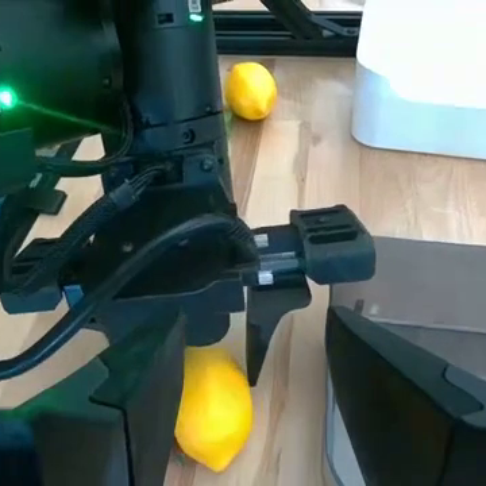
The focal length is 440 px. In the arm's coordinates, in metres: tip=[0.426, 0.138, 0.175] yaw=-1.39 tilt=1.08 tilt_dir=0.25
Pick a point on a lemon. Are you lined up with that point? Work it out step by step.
Lemon: at (251, 87)
Spot straight below the gripper: (281, 485)
Offset right in the picture ≈ 0.002 m
Offset up in the picture ≈ 0.332 m
Picture right, in the arm's axes = (cos(yaw), sin(yaw)) = (cos(-1.39), sin(-1.39)) = (0.180, -0.984)
Picture up, in the arm's axes = (-sin(yaw), cos(yaw)) = (0.984, 0.180)
Move = offset right × picture right + offset up × picture up = 0.002 × (0.180, -0.984) + 0.332 × (0.984, 0.180) = (0.327, 0.058) m
New position = tip + move = (0.426, 0.138) + (0.327, 0.058) = (0.753, 0.196) m
Distance to move = √(0.327² + 0.058²) = 0.332 m
Lined up (within 0.02 m)? 0.332 ≥ 0.02, so no
